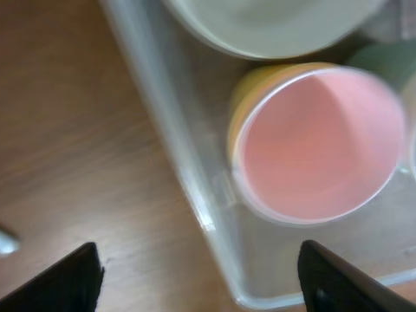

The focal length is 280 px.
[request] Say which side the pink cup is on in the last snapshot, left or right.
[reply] right
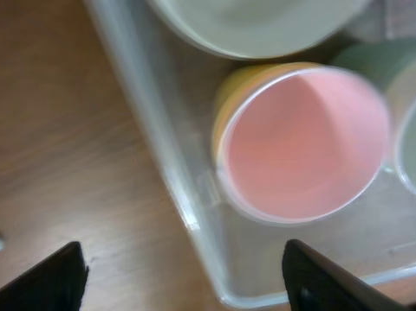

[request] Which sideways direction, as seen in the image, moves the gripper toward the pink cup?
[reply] right
